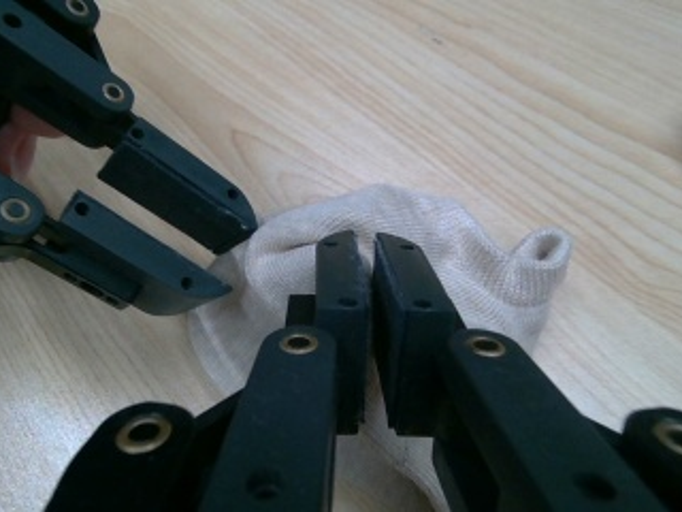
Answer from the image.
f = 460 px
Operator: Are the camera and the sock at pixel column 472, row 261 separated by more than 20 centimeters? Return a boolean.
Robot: False
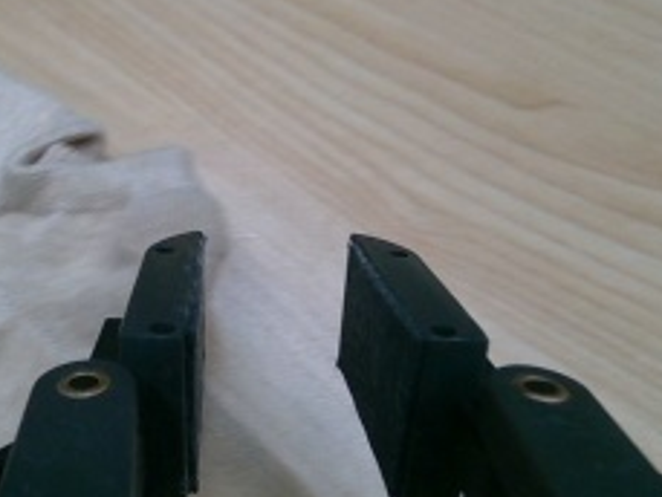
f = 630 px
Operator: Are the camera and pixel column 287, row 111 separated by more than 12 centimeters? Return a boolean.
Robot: True
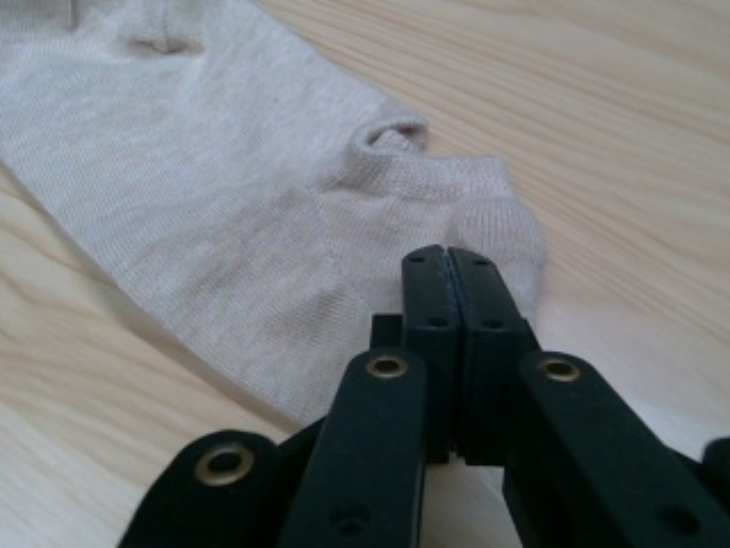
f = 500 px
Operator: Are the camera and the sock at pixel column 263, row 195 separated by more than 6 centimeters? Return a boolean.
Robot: True
